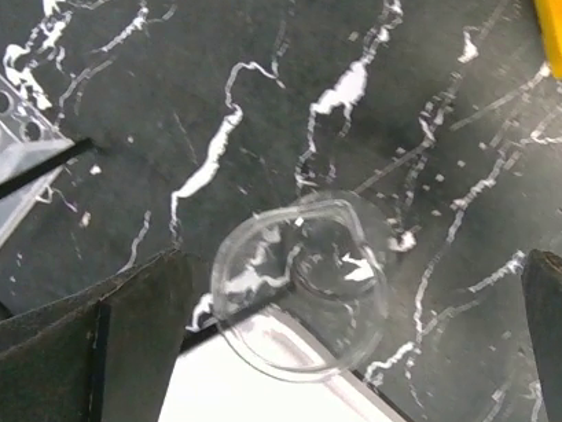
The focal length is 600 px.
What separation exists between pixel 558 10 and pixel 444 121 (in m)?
0.06

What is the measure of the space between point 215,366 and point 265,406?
0.03 meters

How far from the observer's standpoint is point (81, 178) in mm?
288

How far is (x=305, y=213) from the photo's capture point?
257 millimetres

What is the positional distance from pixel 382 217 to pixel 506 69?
3.12 inches

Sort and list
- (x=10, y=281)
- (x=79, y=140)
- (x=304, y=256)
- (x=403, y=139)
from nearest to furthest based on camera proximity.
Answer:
1. (x=403, y=139)
2. (x=304, y=256)
3. (x=79, y=140)
4. (x=10, y=281)

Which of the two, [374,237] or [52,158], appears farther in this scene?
[52,158]

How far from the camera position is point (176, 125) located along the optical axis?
0.27 meters

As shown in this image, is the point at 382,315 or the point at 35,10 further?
the point at 35,10

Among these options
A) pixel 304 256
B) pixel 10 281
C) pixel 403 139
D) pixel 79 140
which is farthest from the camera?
pixel 10 281

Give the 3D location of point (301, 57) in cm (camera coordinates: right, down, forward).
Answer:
(0.9, -6.4, 24.9)

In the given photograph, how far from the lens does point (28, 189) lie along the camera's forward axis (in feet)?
0.96

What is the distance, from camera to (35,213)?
29.8 cm

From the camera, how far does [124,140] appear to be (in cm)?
27.8

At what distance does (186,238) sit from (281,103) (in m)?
0.07

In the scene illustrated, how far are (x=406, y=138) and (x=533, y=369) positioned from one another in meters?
0.11

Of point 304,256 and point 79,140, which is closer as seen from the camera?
point 304,256

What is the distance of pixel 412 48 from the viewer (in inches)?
9.23

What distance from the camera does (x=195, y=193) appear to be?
273 millimetres

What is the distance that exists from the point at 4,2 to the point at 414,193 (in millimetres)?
199

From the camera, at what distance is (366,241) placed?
0.831 ft

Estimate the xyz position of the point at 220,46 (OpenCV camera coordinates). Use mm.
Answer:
(-25, -70, 258)

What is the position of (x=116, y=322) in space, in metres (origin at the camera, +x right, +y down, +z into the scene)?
(-0.029, 0.020, 0.114)
